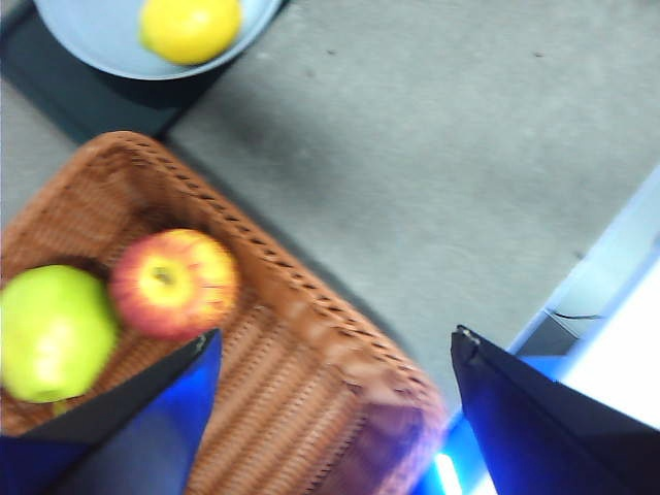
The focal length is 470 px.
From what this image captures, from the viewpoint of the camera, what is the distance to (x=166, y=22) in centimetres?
33.3

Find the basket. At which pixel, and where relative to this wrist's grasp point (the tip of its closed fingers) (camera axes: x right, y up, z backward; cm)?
[310, 341], offset (-1.9, -4.0, -20.2)

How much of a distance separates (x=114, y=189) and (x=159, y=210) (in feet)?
0.11

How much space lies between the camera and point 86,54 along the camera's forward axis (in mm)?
362

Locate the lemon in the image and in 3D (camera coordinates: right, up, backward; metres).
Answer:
(191, 25), at (-0.104, 0.158, -0.334)

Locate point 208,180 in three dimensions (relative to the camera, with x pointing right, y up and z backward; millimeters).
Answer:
(-102, 53, -371)

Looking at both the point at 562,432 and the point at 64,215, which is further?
the point at 64,215

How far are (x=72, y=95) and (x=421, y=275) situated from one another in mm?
316

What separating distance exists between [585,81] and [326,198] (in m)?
0.23

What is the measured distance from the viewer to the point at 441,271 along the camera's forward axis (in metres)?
0.36

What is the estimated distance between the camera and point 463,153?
37.0cm

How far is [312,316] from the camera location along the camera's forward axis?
0.31 m

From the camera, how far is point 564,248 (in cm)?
35.7

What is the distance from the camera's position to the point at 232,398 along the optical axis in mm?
89

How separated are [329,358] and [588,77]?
0.30m

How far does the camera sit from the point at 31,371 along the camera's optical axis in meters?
0.28

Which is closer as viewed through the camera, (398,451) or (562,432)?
(562,432)

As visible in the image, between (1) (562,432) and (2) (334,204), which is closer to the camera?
(1) (562,432)

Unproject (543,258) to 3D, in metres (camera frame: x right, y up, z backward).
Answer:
(0.156, -0.008, -0.357)
